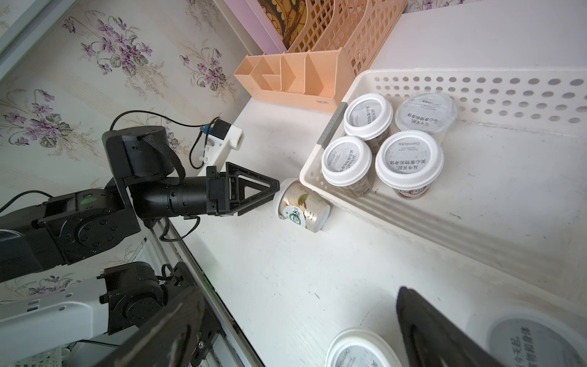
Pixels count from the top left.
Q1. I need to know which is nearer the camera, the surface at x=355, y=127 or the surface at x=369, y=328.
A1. The surface at x=369, y=328.

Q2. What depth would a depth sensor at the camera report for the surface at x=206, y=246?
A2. 18.2 in.

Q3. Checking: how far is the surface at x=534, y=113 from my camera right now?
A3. 9.7 in.

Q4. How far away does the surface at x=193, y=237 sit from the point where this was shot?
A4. 19.6 in.

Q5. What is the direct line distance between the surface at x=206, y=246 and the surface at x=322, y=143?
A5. 13.4 in.

